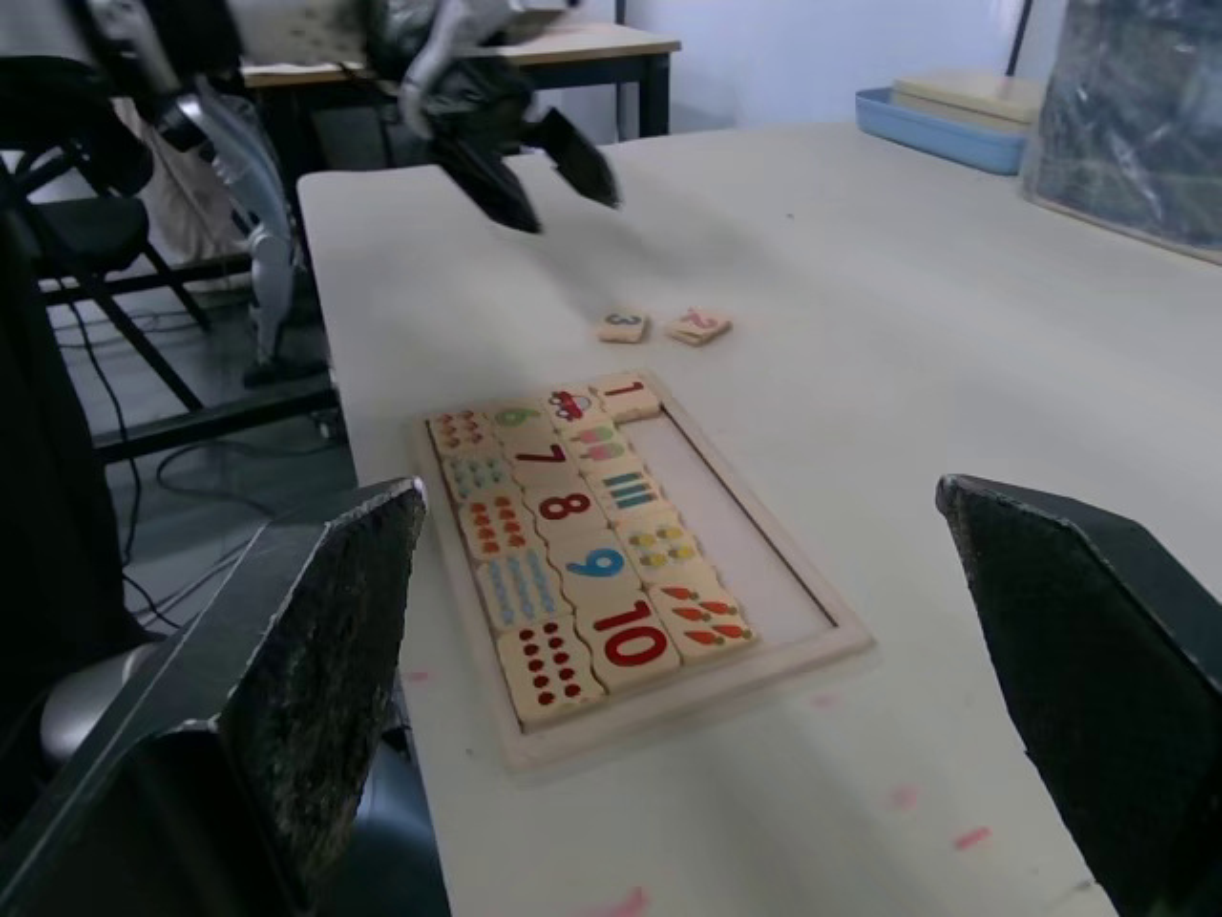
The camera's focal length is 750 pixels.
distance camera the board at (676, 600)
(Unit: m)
About 0.262 m.
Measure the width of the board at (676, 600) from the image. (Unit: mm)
About 126 mm.
